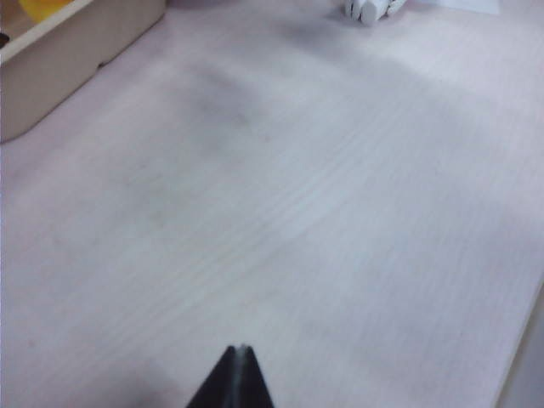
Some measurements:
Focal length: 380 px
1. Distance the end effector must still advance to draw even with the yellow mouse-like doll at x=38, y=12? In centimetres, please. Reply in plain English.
Roughly 17.5 cm.
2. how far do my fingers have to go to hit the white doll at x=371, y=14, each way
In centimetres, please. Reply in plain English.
6.4 cm to the right, 6.6 cm up and 20.5 cm forward in the gripper frame.
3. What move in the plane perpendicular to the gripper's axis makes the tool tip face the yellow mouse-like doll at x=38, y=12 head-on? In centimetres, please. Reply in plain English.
Slide 12.7 cm to the left and 6.9 cm up.
